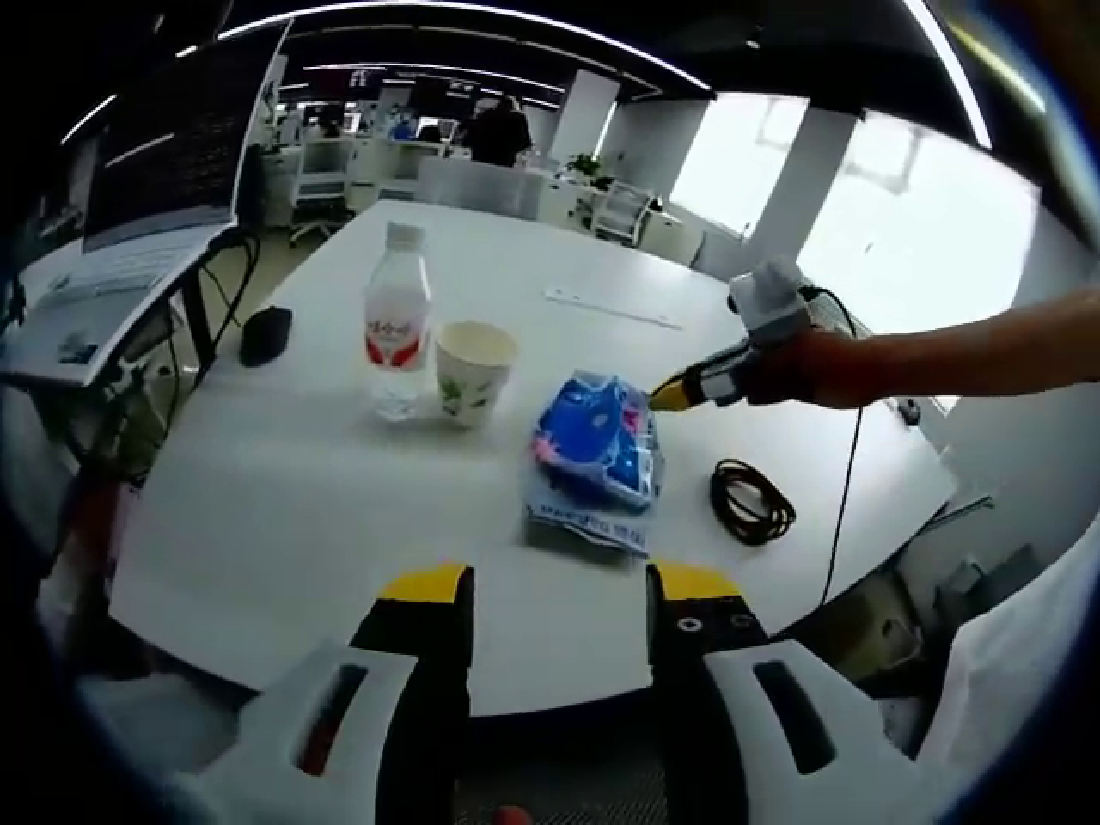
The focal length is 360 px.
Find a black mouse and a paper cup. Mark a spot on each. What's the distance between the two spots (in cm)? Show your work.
Black mouse: at (265, 334), depth ≈ 29.3 cm
Paper cup: at (464, 368), depth ≈ 27.4 cm
Difference across the image ≈ 25.2 cm
Depth difference = 29.3 - 27.4 = 1.9 cm
Distance = sqrt(difference across the image^2 + depth difference^2) = sqrt(25.2^2 + 1.9^2) = 25.3 cm
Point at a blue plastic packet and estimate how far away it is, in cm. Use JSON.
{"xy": [597, 447], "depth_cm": 31.3}
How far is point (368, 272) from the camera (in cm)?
50.1
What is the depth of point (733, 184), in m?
3.035
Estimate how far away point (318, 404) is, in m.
0.287
